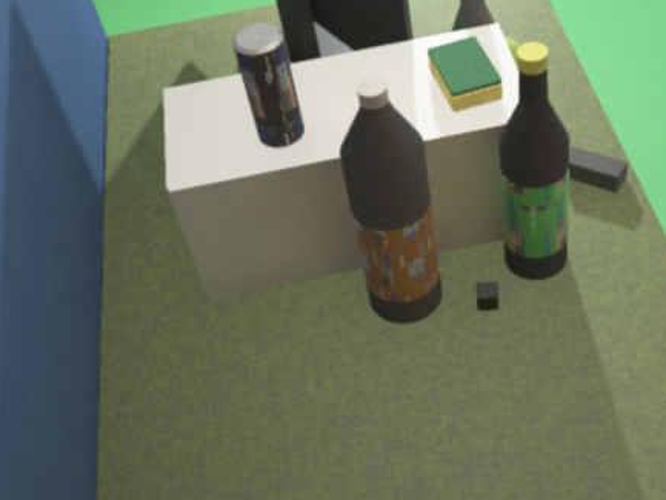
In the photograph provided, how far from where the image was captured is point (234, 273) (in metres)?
1.239

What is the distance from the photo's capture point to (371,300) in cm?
120.0

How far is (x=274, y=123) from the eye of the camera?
1.128 m

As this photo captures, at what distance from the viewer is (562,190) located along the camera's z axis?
1.114m

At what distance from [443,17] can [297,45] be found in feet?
0.829

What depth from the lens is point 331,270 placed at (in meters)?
1.257

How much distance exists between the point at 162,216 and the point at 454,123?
0.448 meters

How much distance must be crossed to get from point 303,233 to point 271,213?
0.051 m

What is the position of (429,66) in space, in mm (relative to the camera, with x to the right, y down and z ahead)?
(114, -215, 1206)

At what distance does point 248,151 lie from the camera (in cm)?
116.3

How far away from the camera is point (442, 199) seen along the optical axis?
1.196 meters

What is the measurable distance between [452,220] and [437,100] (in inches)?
5.76

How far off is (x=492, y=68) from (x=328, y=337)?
1.186ft

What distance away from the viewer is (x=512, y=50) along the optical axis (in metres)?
1.423

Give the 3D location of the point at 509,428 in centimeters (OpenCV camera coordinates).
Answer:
(18.7, 18.9, 107.0)

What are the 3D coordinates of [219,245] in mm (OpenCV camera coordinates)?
(-132, -5, 1204)

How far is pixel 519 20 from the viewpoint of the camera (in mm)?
1566

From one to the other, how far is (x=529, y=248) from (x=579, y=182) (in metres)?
0.187

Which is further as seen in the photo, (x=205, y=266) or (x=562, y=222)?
(x=205, y=266)
